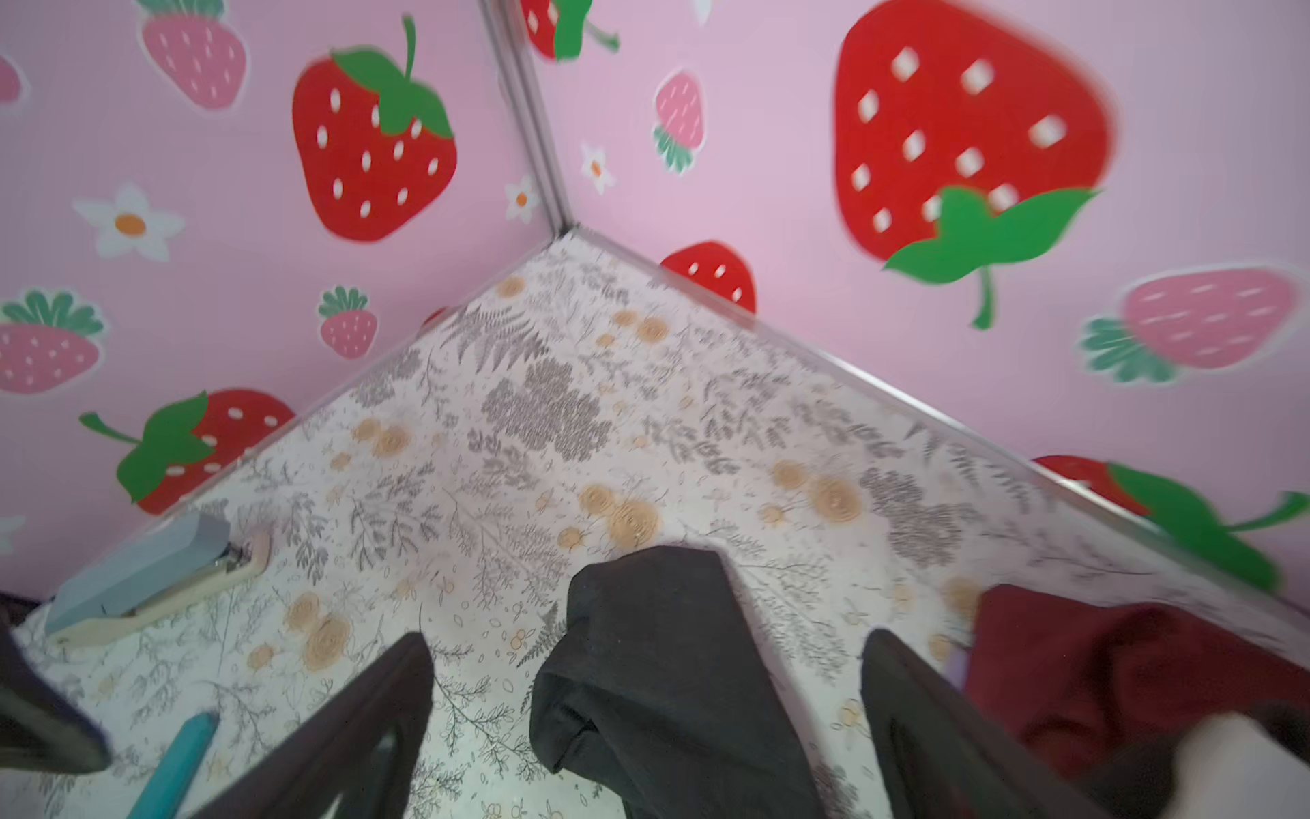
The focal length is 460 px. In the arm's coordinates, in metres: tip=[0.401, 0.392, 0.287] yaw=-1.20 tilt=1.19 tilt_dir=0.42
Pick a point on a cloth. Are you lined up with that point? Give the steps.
Cloth: pixel (657, 709)
Spot straight below the gripper: (687, 769)
Gap right in the picture ≈ -0.016 m
Gap up in the picture ≈ 0.027 m
Picture right, in the arm's axes = (cos(yaw), sin(yaw)) = (cos(-1.20), sin(-1.20)) = (0.362, -0.932)
Picture up, in the arm's axes = (-sin(yaw), cos(yaw)) = (0.932, 0.362)
Move = gap right × picture right + gap up × picture up = -0.016 × (0.362, -0.932) + 0.027 × (0.932, 0.362) = (0.019, 0.025) m
Goal = tip + move = (0.401, 0.392) + (0.019, 0.025) = (0.420, 0.417) m
Distance to move = √(0.019² + 0.025²) = 0.031 m
Lined up (within 0.02 m)? 0.031 ≥ 0.02, so no
